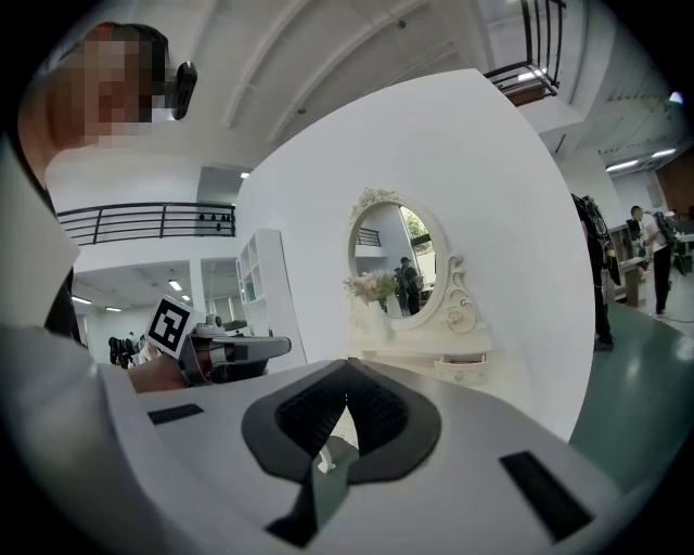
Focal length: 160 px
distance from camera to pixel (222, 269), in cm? Approximately 330.7 cm.
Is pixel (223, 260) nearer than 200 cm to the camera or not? No.
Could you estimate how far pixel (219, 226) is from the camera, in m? 2.920 m.
